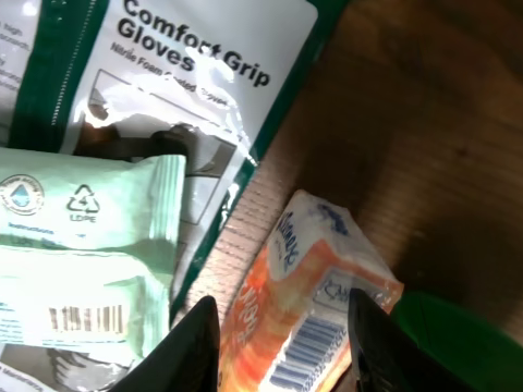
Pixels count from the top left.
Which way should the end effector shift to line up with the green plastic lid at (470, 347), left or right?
Right.
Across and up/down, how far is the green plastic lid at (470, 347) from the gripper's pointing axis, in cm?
Right by 6.7 centimetres, down by 2.7 centimetres.
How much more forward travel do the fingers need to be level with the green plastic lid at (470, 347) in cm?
About 1.6 centimetres.
